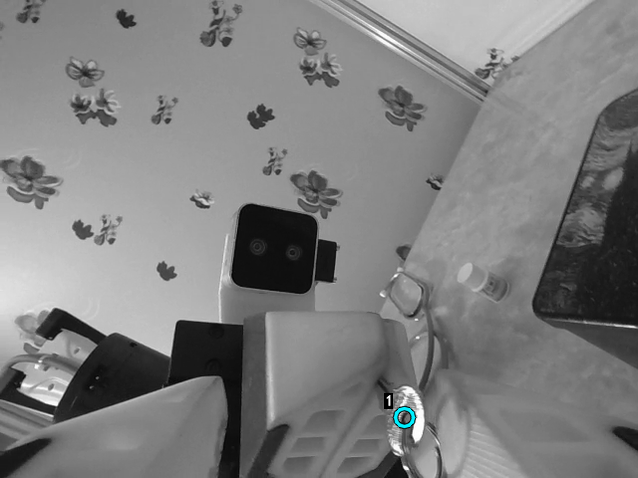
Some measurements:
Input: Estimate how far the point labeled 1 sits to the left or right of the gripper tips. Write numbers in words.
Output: Eighteen millimetres right
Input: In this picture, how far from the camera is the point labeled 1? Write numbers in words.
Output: Ninety-one millimetres
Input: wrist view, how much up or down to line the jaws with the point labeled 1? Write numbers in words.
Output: Five millimetres down
